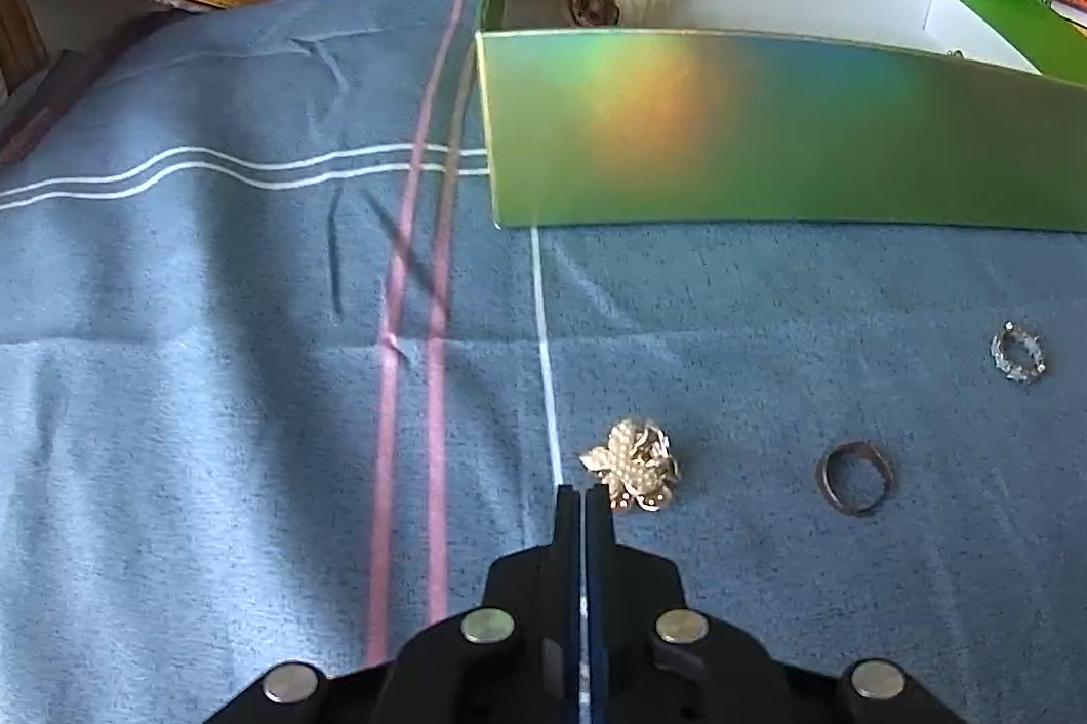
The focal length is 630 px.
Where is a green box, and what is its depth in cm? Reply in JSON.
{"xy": [780, 143], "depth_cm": 18.4}
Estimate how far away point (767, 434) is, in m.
0.16
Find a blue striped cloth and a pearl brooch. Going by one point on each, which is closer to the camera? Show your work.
Blue striped cloth: pixel (167, 327), depth ~ 18.4 cm
Pearl brooch: pixel (632, 466), depth ~ 14.6 cm
Depths: 14.6 < 18.4
Closer: pearl brooch
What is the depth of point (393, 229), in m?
0.21
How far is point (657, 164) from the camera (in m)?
0.19
